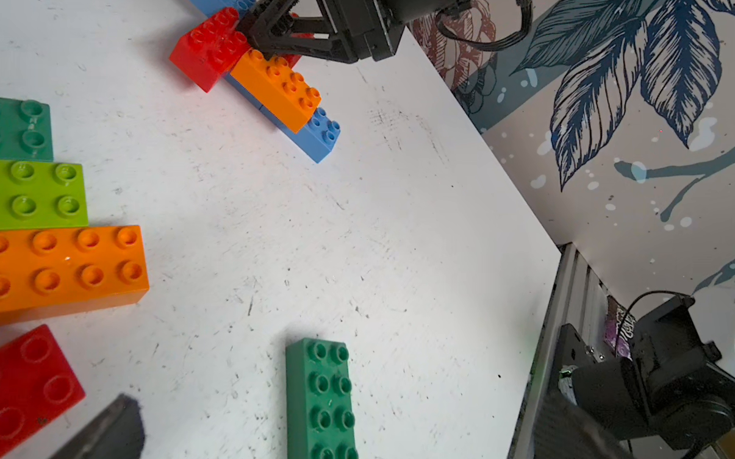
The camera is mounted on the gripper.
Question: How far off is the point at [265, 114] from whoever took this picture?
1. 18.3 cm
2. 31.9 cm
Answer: 2.

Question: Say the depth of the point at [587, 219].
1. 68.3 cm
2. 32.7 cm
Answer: 1.

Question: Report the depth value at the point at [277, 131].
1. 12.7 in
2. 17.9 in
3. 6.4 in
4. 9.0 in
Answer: 1.

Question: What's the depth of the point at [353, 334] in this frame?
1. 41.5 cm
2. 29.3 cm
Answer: 2.

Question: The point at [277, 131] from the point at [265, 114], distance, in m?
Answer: 0.017 m.

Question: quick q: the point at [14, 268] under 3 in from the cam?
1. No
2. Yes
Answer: 1.

